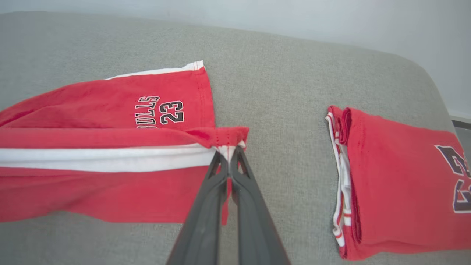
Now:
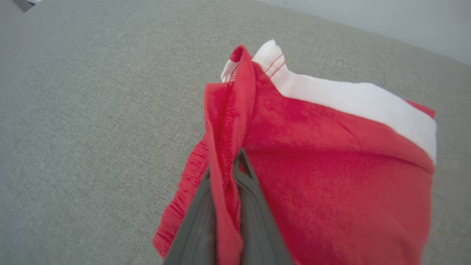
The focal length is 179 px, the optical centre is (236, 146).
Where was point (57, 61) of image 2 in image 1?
out of view
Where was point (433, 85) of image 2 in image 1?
[224, 56]
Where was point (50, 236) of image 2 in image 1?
out of view
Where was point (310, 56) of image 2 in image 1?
[151, 52]
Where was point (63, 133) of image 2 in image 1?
out of view
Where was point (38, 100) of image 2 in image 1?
out of view
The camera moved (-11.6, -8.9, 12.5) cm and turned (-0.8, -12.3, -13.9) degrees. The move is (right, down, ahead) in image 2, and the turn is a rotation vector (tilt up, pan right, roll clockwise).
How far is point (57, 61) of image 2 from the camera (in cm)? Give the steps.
In image 1: out of view, so can't triangulate
Depth by eye ~ 22.9 cm
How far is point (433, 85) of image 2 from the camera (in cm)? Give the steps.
In image 1: (224, 56)
Lens distortion: too large to triangulate
Depth by eye ~ 17.0 cm
